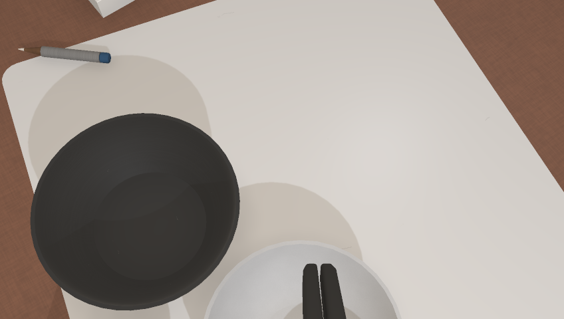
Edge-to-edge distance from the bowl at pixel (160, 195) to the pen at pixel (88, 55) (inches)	4 inches
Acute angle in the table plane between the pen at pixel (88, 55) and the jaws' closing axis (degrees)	5°
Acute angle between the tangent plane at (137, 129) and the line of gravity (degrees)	19°
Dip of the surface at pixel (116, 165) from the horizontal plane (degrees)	56°
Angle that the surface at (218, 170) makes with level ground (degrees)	68°
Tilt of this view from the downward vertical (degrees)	23°
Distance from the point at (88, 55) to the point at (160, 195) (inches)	6 inches
